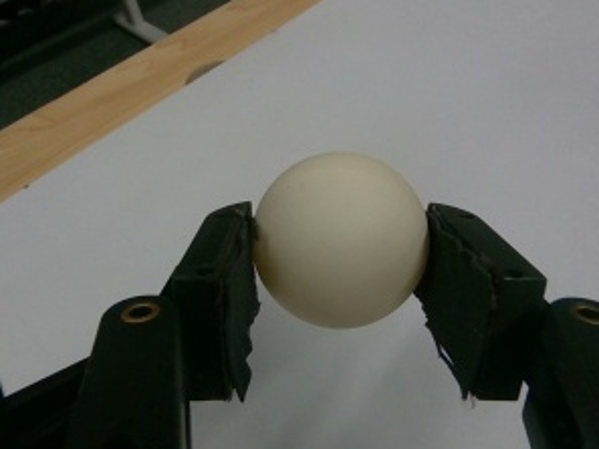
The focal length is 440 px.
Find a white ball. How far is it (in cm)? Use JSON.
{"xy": [341, 246], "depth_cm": 7.2}
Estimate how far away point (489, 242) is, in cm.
8.0
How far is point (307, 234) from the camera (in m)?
0.073
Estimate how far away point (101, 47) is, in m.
1.572
